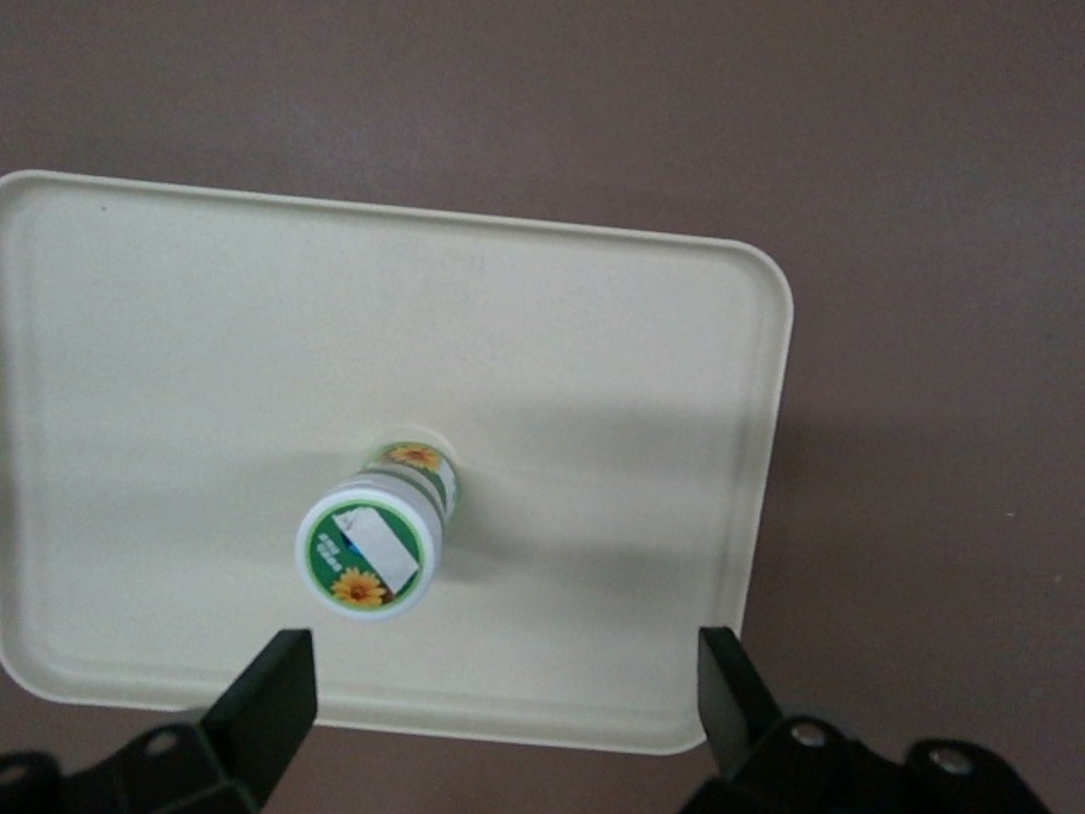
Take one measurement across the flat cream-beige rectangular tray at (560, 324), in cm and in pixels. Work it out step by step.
True span ≈ 27.1 cm
Edges: (348, 726), (400, 209)
Apparent span = √((400 − 348)² + (726 − 209)²) = 520 px
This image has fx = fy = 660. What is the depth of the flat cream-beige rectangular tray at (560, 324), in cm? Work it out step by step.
Distance = focal length × true span / apparent span = 660 × 27.1 / 520 = 34.4 cm
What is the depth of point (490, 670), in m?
0.350
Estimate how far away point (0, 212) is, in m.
0.303
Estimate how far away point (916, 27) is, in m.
0.295
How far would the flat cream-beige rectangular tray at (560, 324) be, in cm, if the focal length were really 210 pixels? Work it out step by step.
Distance = focal length × true span / apparent span = 210 × 27.1 / 520 = 10.9 cm
